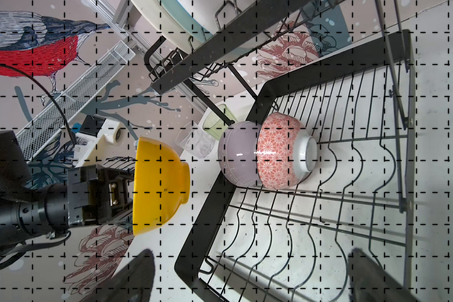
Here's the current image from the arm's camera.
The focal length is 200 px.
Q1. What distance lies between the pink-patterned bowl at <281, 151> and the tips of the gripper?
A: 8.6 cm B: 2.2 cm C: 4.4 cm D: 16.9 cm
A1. D

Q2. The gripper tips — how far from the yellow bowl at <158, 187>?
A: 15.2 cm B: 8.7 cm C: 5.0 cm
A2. A

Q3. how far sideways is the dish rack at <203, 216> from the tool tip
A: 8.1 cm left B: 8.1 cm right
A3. A

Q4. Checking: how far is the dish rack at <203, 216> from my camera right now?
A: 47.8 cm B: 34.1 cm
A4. B

